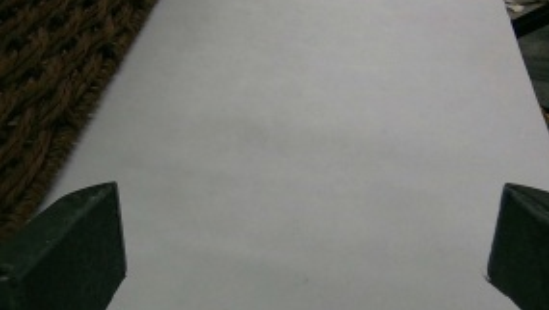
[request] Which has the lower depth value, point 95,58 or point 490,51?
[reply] Point 95,58
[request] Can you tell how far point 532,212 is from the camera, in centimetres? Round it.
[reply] 8 cm
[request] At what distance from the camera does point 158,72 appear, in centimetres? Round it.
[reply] 20 cm
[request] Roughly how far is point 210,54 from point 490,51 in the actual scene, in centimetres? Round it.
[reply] 15 cm
